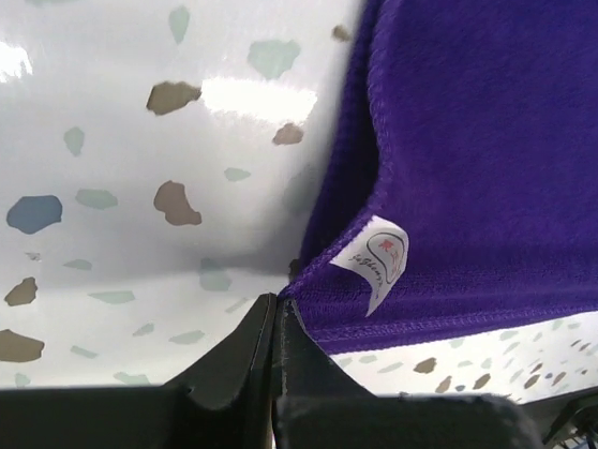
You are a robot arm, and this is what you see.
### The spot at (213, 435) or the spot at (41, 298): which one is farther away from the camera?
The spot at (41, 298), by depth.

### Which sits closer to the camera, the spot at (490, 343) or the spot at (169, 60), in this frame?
Pretty sure it's the spot at (169, 60).

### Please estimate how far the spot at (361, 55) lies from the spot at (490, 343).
It's about 22.7 cm.

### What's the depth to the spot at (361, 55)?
The spot at (361, 55) sits about 13.0 cm away.

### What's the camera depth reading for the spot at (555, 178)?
It's 19.0 cm away.

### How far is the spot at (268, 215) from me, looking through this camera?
That's 15.3 cm.

